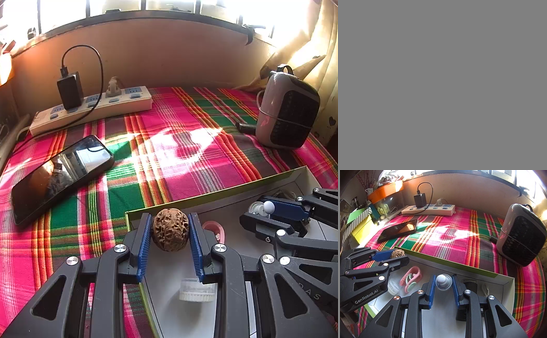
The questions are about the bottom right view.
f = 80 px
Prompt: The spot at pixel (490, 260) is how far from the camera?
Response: about 0.156 m

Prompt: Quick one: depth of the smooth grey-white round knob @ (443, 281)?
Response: about 0.098 m

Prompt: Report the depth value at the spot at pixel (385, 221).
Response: about 0.339 m

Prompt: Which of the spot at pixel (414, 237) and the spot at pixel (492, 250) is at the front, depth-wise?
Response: the spot at pixel (492, 250)

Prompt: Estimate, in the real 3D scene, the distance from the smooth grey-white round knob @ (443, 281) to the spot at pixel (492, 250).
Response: about 0.152 m

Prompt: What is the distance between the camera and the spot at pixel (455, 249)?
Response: about 0.177 m

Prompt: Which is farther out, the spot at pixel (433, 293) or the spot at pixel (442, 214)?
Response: the spot at pixel (442, 214)

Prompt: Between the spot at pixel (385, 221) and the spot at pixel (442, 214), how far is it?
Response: about 0.333 m

